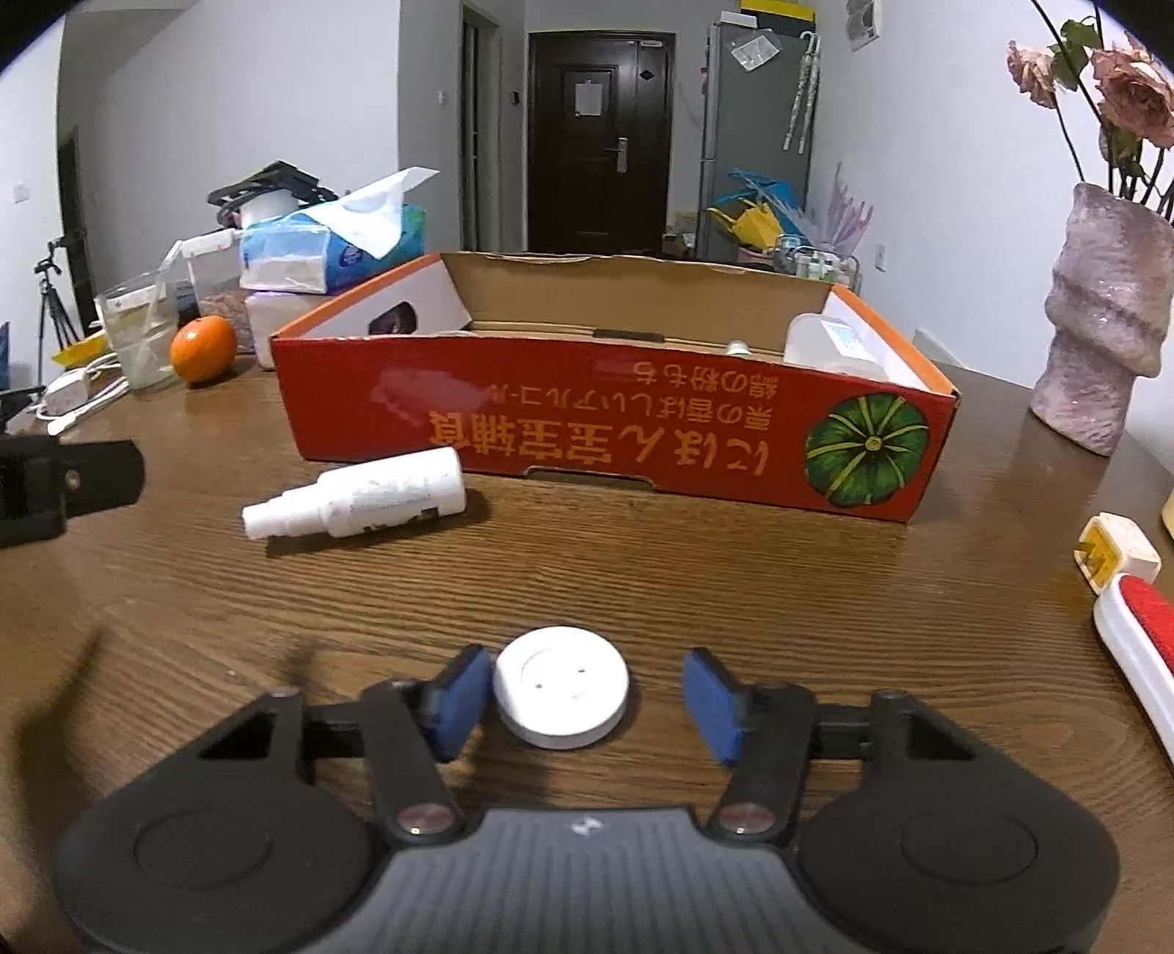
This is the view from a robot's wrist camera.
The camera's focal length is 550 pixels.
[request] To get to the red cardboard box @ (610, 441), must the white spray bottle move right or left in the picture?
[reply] right
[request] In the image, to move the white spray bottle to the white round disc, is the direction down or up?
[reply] down
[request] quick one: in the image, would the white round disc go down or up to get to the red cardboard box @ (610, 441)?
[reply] up
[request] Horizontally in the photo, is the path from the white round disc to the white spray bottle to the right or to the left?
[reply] left
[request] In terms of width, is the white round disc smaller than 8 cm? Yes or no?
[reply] yes
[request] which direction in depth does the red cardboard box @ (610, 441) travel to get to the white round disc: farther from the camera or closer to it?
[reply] closer
